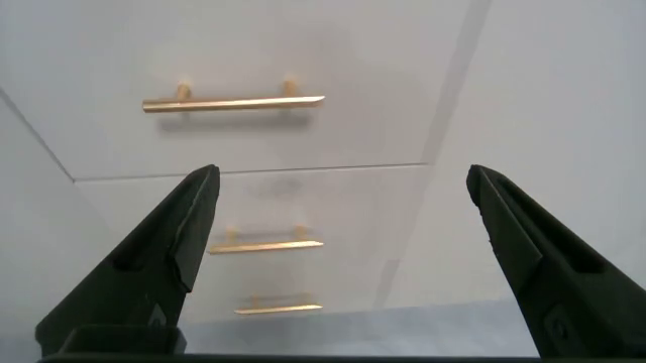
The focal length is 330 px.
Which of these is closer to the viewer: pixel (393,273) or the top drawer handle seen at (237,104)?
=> the top drawer handle seen at (237,104)
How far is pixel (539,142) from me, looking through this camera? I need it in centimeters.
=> 36.5 cm
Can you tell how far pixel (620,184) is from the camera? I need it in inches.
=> 17.1 in
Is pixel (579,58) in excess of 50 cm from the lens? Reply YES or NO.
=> NO
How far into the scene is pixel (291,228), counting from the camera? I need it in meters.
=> 0.441 m
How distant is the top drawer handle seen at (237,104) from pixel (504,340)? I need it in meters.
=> 0.799 m
